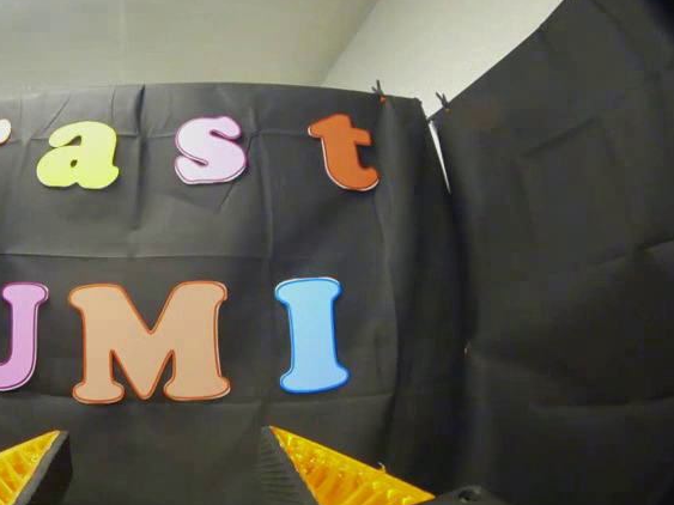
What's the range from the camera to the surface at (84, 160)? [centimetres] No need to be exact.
approximately 85 cm
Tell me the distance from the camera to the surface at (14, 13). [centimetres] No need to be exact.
approximately 133 cm
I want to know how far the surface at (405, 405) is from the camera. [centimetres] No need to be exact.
approximately 95 cm
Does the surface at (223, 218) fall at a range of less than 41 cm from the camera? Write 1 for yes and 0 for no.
0
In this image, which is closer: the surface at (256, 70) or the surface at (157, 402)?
the surface at (157, 402)
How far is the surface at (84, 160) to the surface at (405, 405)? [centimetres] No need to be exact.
approximately 110 cm
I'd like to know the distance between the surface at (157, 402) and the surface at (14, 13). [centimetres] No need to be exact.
approximately 247 cm
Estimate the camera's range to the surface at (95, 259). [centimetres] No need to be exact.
approximately 77 cm
